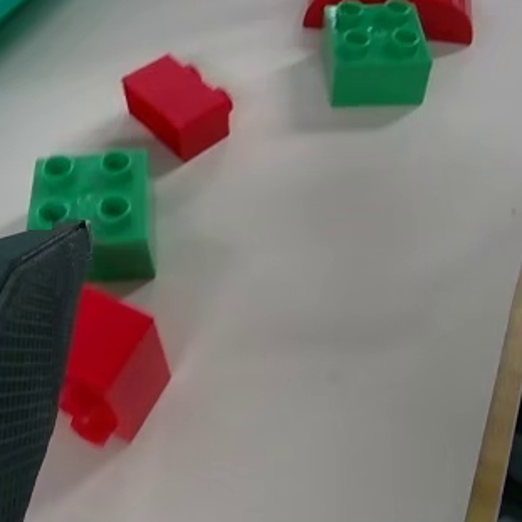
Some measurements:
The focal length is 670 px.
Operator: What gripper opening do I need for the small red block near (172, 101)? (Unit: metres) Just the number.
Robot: 0.024
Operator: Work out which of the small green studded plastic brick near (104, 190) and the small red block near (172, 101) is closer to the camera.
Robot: small green studded plastic brick
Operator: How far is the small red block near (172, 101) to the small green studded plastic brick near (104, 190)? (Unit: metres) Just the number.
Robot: 0.045
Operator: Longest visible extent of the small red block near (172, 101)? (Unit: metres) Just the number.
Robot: 0.038
